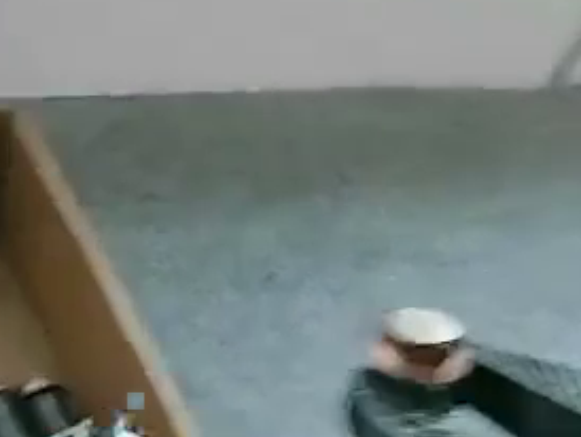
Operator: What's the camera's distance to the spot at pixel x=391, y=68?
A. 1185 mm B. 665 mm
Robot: B
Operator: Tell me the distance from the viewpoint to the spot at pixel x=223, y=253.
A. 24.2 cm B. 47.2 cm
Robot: B
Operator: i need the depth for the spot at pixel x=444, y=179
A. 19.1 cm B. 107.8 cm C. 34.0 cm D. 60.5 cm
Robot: D
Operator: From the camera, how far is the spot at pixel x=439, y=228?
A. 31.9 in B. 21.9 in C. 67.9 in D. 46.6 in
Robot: B
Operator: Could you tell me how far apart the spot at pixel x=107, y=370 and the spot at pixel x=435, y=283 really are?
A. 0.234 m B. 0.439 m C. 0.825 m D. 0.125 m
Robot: A
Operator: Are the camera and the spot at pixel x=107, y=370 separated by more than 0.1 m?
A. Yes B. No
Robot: A
